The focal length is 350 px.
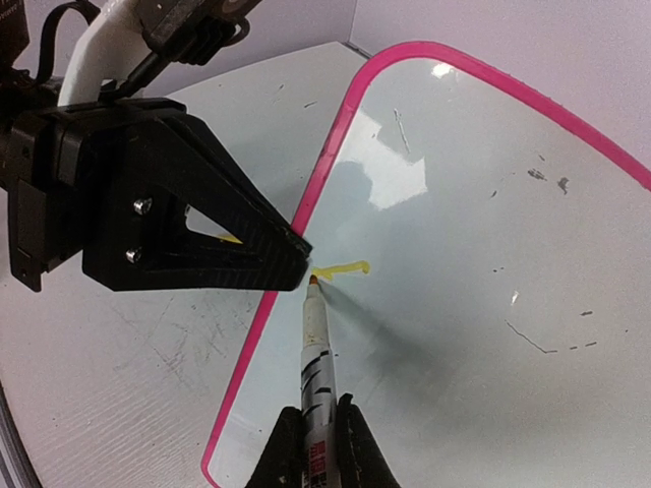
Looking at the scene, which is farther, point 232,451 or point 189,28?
point 232,451

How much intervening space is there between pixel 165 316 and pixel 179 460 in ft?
0.44

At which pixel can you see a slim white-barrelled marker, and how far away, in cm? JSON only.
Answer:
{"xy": [317, 356], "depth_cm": 10.0}

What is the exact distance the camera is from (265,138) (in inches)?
17.61

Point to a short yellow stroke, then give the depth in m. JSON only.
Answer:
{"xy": [345, 268], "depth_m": 0.123}

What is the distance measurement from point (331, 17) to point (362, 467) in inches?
30.35

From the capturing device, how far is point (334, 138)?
0.354 ft

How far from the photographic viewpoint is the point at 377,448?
0.07 meters

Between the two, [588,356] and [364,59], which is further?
[364,59]

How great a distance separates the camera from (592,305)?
94 millimetres

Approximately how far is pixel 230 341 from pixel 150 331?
0.259 ft

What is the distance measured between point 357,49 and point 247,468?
77.5cm

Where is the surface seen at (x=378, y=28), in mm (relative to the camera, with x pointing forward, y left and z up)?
(615, -125, 442)

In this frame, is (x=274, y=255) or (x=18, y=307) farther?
(x=18, y=307)

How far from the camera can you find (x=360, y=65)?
1.924ft

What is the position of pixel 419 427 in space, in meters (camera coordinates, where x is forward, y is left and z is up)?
(0.134, -0.044, -0.079)

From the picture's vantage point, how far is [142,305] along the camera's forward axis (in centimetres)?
31.2

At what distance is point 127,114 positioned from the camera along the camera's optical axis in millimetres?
104

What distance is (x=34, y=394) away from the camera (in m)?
0.24
